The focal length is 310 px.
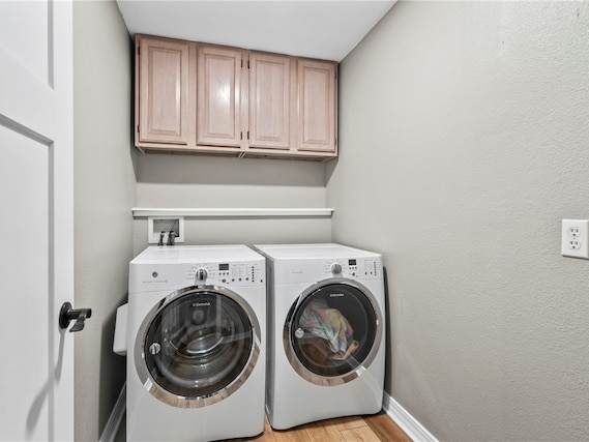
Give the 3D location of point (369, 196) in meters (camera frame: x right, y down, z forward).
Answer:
(0.50, -0.17, 2.07)

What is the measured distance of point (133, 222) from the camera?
2.21 m

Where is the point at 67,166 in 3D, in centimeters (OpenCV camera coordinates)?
(-59, -14, 77)

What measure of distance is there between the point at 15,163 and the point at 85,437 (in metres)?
1.26

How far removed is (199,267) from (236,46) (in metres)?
1.62

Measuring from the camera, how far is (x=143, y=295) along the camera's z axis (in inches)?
57.0

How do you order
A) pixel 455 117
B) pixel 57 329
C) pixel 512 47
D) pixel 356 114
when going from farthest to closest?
1. pixel 356 114
2. pixel 455 117
3. pixel 512 47
4. pixel 57 329

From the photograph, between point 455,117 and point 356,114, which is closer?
point 455,117

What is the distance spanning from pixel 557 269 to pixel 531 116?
52cm

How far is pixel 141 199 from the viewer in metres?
2.27

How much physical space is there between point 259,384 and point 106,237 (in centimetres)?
110

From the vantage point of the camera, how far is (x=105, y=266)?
4.86 ft

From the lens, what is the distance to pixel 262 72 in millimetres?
2232

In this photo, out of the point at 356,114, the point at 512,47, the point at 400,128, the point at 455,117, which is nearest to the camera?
the point at 512,47

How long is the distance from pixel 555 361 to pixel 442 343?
0.49 metres

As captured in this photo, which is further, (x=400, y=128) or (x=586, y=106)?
(x=400, y=128)

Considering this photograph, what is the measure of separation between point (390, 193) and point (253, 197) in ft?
3.79

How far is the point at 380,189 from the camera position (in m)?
1.95

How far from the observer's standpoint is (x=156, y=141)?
80.0 inches

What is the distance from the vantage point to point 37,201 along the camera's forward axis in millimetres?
636

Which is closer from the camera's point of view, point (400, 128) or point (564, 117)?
point (564, 117)

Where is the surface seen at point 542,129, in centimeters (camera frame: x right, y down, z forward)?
(83, -30, 106)

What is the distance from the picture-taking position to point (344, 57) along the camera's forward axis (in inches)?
93.1
